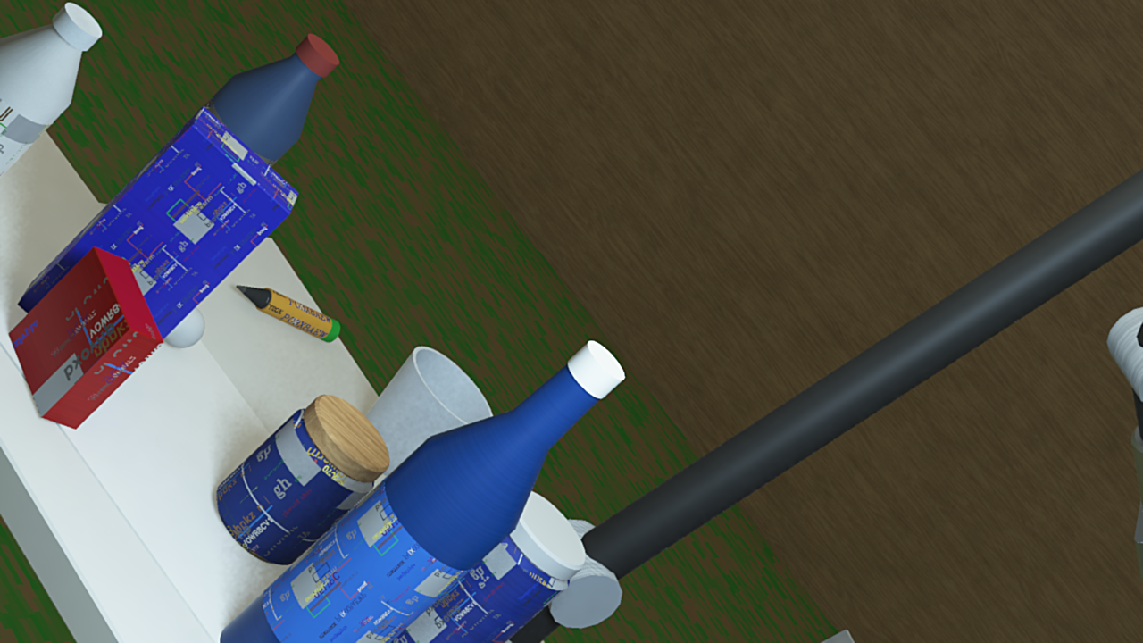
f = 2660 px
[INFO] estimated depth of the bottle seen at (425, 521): 1.57 metres.
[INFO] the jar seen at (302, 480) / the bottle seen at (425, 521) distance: 0.17 metres.
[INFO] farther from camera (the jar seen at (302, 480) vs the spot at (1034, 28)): The spot at (1034, 28).
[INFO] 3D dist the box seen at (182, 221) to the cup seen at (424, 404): 0.31 metres.
